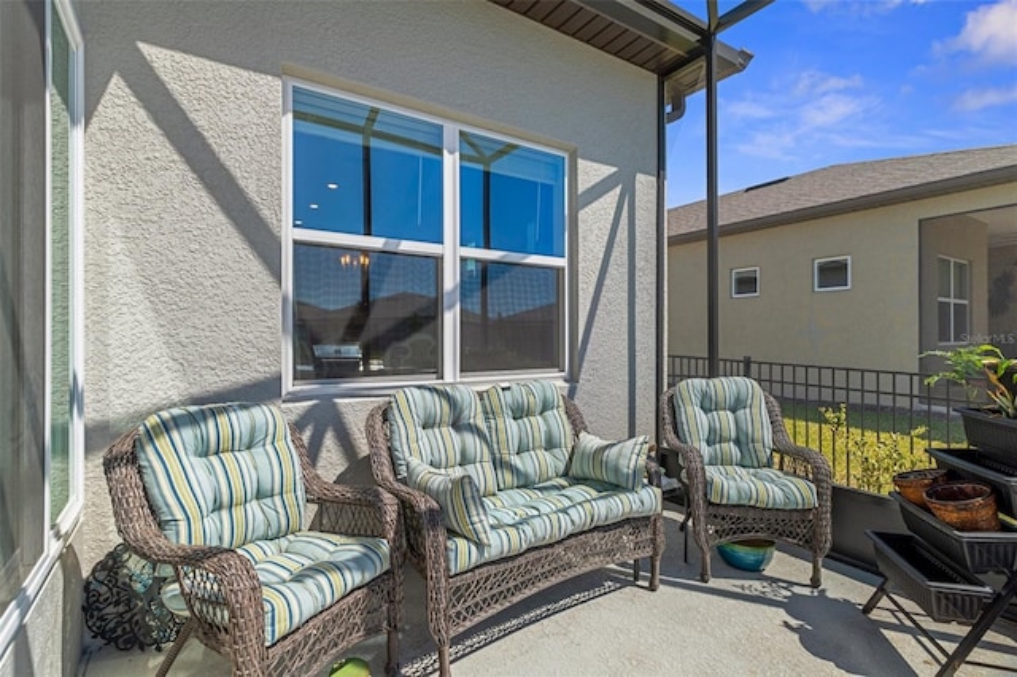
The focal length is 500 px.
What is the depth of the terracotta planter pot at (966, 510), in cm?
227.1
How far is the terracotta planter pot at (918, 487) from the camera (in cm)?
261.5
